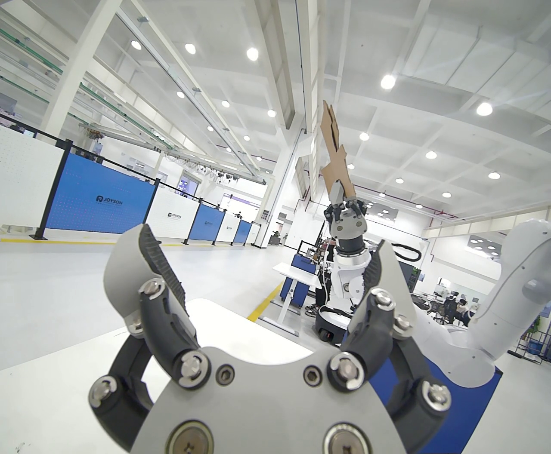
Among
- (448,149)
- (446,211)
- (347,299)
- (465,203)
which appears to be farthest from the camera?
(446,211)

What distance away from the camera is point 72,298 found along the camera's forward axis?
1.494 m

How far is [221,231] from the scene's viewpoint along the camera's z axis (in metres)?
5.805

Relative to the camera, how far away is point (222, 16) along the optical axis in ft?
10.489

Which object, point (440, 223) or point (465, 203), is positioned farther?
point (440, 223)

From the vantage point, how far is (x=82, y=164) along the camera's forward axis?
2.391 metres

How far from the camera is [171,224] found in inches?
165.86

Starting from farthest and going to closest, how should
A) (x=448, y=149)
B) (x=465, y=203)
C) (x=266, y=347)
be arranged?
(x=465, y=203), (x=448, y=149), (x=266, y=347)

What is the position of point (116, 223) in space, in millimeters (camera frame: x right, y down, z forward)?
(-2335, -136, 3078)

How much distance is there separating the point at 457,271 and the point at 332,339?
6.004m

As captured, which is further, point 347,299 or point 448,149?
point 448,149

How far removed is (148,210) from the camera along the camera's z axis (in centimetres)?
359.3

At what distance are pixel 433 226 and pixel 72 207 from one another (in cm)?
881.4

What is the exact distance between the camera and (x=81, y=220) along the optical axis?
8.502 feet

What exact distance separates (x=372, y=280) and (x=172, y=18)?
5.463m

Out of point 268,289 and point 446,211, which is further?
point 446,211

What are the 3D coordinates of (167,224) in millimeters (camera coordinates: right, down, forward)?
(-2037, -153, 4136)

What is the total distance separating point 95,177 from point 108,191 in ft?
0.849

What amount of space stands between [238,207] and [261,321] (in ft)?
15.591

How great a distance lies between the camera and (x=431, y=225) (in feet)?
21.454

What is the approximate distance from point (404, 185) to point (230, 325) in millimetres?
7170

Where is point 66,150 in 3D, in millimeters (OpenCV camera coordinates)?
(-2297, -934, 2188)

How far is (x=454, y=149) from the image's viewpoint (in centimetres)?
430.8
